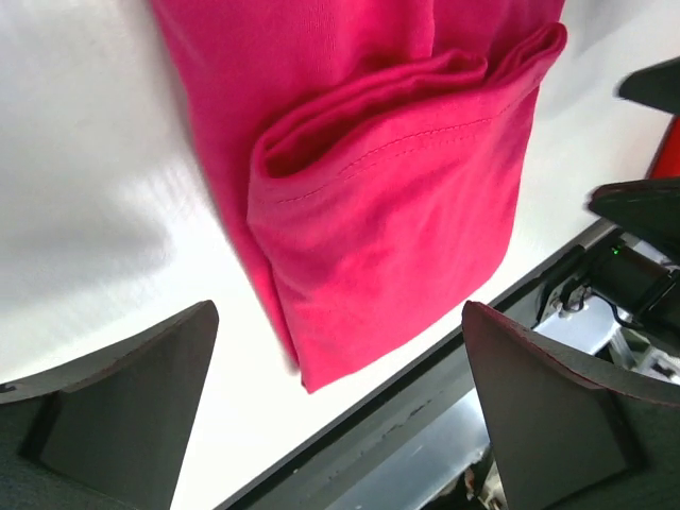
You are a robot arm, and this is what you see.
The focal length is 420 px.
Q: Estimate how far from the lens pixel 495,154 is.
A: roughly 8.6 inches
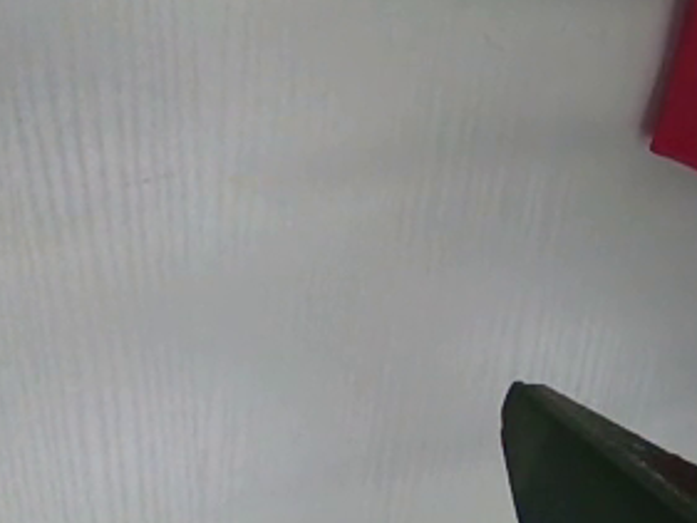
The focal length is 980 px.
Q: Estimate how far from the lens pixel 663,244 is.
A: roughly 13.5 inches
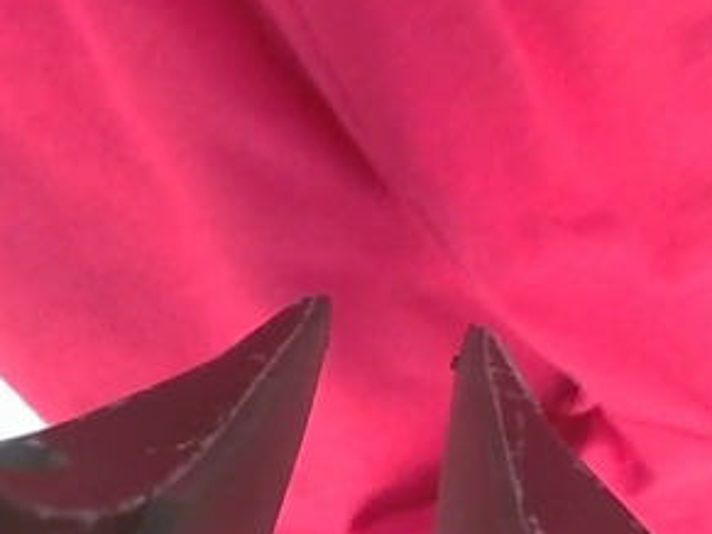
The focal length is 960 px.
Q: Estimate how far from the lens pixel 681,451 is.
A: roughly 8.4 inches
